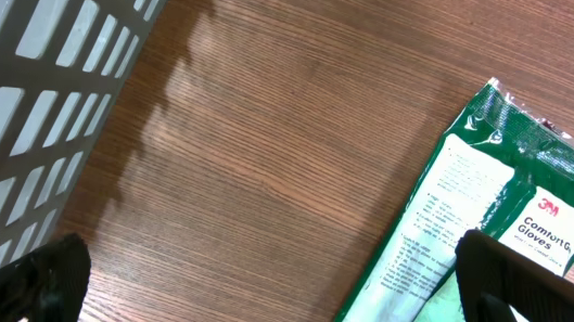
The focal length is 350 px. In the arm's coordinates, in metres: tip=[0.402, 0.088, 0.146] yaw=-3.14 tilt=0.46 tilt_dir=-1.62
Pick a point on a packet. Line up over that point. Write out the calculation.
Packet: at (512, 182)
Spot straight below the gripper: (266, 176)
Error right in the picture ≈ 0.173 m
Error up in the picture ≈ -0.002 m
Picture right, in the arm's axes = (cos(yaw), sin(yaw)) = (cos(-3.14), sin(-3.14)) = (-1.000, -0.002)
Picture up, in the arm's axes = (-sin(yaw), cos(yaw)) = (0.002, -1.000)
Move = error right × picture right + error up × picture up = 0.173 × (-1.000, -0.002) + (-0.002) × (0.002, -1.000) = (-0.173, 0.002) m
Goal = tip + move = (0.402, 0.088) + (-0.173, 0.002) = (0.229, 0.090) m
Distance to move = √((-0.173)² + 0.002²) = 0.173 m
Lined up before the move (within 0.02 m)? 0.173 ≥ 0.02, so no
